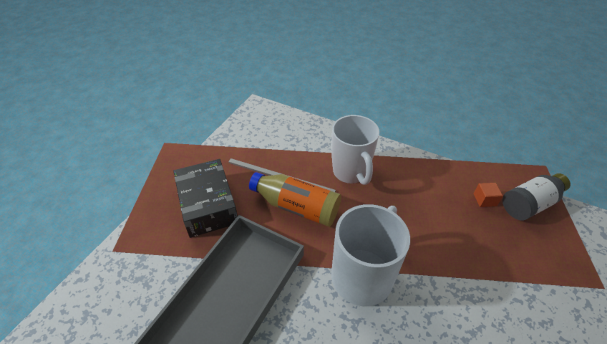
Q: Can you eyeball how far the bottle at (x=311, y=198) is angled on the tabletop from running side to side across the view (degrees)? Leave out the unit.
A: 25
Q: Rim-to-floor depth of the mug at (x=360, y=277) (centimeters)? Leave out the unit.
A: 10.1
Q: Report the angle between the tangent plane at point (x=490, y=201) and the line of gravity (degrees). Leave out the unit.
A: 0
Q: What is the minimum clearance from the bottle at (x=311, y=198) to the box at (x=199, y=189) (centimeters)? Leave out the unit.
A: 3.0
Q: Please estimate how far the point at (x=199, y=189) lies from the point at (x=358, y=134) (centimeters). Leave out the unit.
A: 27.4
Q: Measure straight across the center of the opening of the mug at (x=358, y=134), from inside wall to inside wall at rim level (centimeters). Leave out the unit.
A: 6.8
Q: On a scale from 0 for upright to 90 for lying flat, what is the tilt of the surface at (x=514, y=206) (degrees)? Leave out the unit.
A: 0
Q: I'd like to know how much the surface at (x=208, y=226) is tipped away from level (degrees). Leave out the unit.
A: 90
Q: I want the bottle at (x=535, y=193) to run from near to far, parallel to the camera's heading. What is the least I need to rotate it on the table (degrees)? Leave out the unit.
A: 62
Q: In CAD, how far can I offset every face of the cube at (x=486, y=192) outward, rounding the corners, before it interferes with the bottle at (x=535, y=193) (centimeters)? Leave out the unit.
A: 0.4
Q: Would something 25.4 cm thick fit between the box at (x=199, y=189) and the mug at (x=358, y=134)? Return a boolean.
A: false
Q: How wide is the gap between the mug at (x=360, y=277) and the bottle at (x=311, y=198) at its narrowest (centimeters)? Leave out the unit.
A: 4.0
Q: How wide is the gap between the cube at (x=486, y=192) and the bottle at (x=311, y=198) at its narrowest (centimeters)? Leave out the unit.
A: 22.3
